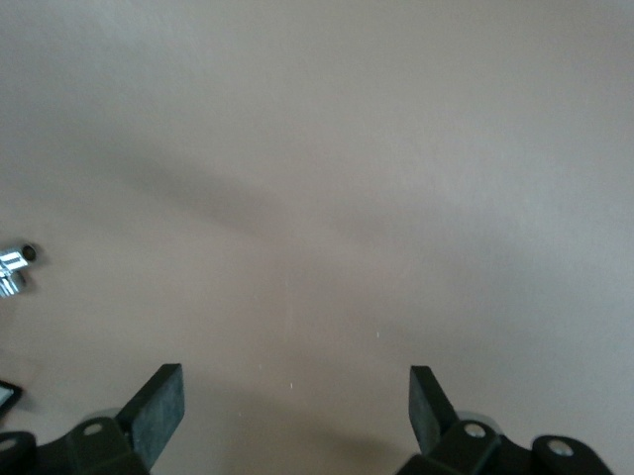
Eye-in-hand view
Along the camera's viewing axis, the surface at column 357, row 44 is 0.282 m out.
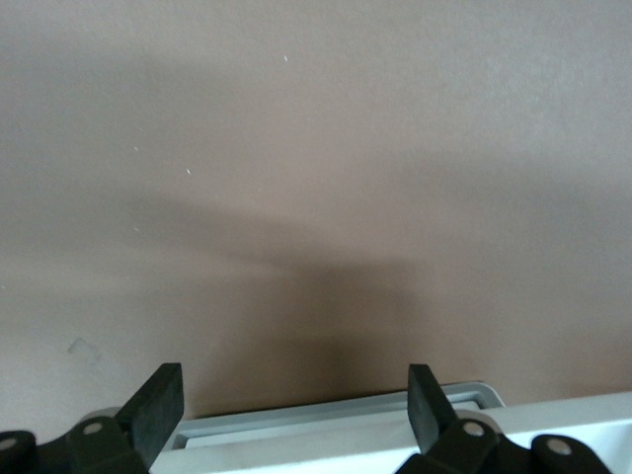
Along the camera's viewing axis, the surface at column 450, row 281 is 0.291 m out.
